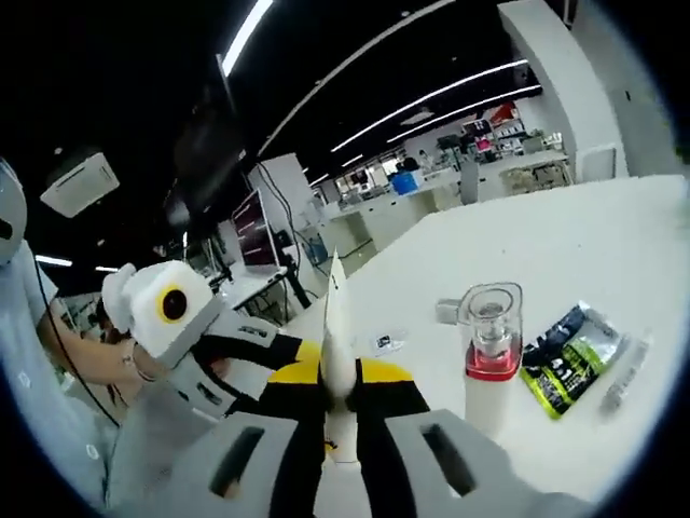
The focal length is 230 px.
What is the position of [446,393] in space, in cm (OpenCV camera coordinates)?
(12.3, 16.1, 21.5)

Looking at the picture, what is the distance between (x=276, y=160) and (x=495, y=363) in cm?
515.2

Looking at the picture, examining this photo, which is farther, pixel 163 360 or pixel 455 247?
pixel 455 247

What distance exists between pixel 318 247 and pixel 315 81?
286.6 cm

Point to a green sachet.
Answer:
[566,351]

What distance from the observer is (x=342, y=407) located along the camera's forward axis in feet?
0.278

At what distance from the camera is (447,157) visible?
4.449 m

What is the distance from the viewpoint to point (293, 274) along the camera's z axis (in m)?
0.795

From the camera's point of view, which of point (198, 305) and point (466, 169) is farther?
point (466, 169)

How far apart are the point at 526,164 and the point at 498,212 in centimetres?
155.7

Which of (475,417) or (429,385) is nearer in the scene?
(475,417)

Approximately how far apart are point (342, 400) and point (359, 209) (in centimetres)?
319.1

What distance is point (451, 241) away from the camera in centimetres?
65.1

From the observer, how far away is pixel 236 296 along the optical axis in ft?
1.915

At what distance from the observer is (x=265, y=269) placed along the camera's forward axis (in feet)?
2.247

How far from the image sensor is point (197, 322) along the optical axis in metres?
0.146

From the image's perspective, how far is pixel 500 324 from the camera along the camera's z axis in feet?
0.315

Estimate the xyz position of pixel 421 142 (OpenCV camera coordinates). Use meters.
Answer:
(1.989, -2.943, 5.046)

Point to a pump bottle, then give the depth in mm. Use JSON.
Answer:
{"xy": [492, 362], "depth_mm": 101}
